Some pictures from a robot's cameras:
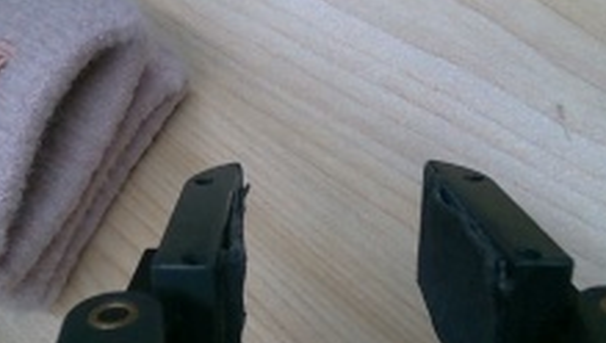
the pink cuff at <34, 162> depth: 5.6 in
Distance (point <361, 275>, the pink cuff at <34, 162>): 3.3 in
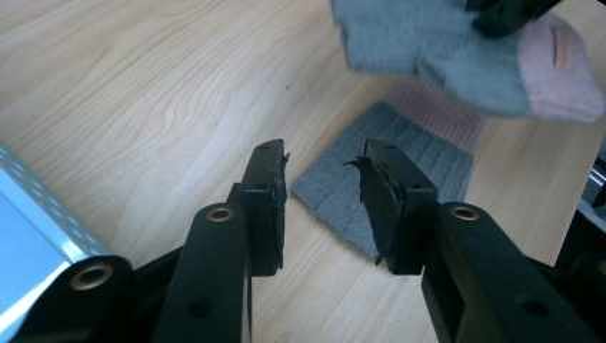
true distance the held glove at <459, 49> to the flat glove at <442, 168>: 4.0 in
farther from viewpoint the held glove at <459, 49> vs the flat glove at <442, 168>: The flat glove
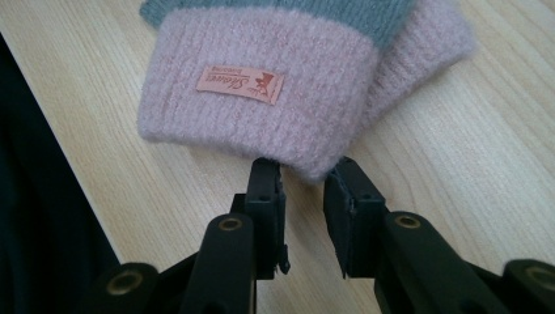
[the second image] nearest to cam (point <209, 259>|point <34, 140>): Point <209, 259>
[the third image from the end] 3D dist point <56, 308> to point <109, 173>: 1.5 in
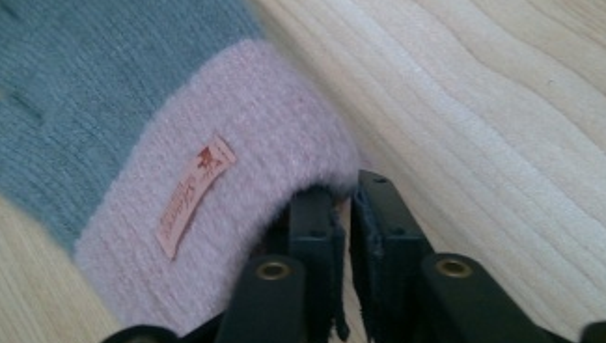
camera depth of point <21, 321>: 5.6 in
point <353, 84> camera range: 5.6 in
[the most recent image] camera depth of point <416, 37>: 5.6 in
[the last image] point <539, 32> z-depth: 5.4 in
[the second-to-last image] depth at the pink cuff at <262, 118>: 3.6 in
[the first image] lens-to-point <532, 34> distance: 6.5 in
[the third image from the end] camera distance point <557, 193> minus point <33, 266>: 2.9 in
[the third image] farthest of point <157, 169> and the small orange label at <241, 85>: Point <157, 169>
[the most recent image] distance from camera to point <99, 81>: 5.2 in
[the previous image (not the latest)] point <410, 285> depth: 2.1 in
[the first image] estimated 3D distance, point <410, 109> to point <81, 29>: 3.4 in
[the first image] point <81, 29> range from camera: 5.4 in
